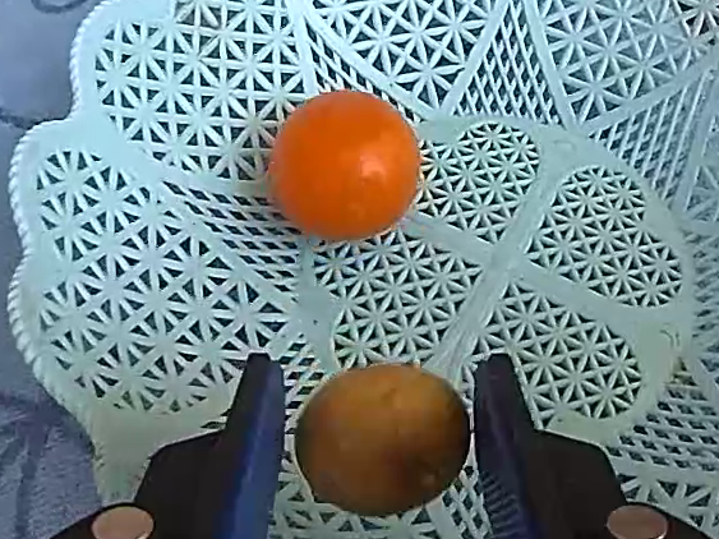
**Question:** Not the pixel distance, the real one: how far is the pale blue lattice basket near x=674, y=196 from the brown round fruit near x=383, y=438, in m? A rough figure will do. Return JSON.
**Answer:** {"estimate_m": 0.14}

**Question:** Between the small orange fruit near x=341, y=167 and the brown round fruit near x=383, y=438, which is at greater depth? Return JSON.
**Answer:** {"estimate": "small orange fruit"}

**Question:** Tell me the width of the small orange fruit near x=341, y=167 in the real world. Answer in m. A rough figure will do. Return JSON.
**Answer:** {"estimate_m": 0.04}

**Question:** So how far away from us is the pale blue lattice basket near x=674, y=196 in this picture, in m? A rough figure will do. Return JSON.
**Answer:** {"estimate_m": 0.21}

